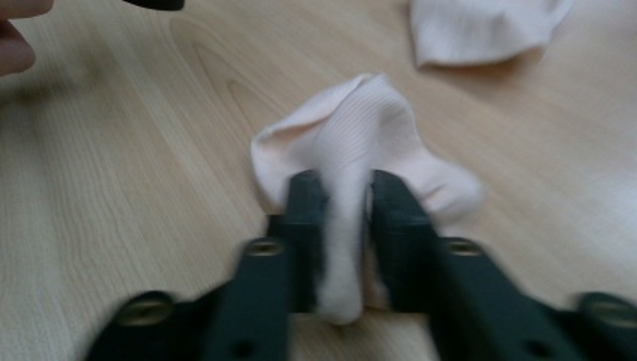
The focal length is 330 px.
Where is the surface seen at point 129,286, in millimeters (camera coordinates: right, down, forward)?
(-67, 38, 116)

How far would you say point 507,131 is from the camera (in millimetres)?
157

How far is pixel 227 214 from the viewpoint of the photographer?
13.3 centimetres

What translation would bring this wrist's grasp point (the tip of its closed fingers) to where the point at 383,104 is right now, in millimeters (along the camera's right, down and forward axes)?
(16, -35, 10)

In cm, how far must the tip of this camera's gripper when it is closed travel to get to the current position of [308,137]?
2.6

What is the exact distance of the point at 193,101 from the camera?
174 millimetres

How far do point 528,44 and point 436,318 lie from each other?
0.140m

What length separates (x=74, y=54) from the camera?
0.203m

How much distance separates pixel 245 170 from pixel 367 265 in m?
0.078

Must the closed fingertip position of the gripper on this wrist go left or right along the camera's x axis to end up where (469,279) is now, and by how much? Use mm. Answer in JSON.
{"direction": "right", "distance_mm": 19}

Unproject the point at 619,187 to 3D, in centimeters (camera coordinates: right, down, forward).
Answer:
(12.7, 0.3, 13.6)

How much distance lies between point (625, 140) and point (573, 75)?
4.9cm

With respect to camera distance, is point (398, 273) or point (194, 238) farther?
point (194, 238)

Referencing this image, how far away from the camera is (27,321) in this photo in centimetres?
11.0

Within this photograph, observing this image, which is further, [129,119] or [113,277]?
[129,119]

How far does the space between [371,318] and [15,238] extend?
0.140 meters

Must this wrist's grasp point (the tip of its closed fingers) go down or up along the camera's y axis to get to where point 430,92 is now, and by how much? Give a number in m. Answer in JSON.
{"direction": "up", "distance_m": 0.053}

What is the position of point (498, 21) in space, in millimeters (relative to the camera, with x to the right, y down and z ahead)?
(89, -78, 160)

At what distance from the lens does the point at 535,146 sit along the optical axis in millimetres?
151

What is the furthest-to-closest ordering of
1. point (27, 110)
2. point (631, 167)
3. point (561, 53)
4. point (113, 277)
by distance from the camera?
point (561, 53) > point (27, 110) > point (631, 167) > point (113, 277)

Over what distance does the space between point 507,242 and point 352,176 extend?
71 millimetres

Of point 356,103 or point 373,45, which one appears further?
point 373,45

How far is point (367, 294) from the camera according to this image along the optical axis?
0.303 feet

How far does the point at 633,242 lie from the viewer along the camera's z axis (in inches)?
4.79

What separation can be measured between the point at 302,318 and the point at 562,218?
109 millimetres

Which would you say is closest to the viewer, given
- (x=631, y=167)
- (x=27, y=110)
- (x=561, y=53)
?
(x=631, y=167)

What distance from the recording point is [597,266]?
4.59 inches
